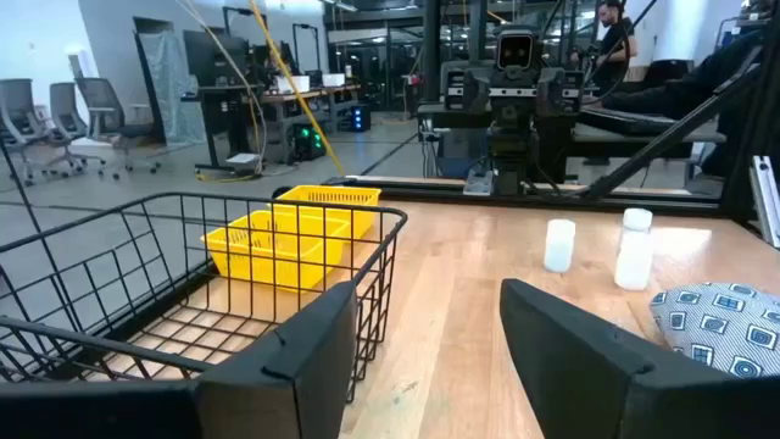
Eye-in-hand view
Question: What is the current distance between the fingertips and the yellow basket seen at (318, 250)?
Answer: The distance separating the yellow basket seen at (318, 250) from the fingertips is 38.7 centimeters.

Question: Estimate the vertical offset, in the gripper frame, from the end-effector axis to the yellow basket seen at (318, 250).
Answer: For the arm to point straight at the yellow basket seen at (318, 250), its up/down shift in the gripper frame is 14.1 centimeters down.

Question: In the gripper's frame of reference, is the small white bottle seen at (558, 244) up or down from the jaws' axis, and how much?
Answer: The gripper's vertical error to the small white bottle seen at (558, 244), expressed in its own frame, is 14.1 centimeters down.

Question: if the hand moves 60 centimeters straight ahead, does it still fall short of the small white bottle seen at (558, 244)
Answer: no

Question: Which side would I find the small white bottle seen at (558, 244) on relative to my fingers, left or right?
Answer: To center on the small white bottle seen at (558, 244), the arm must translate right.

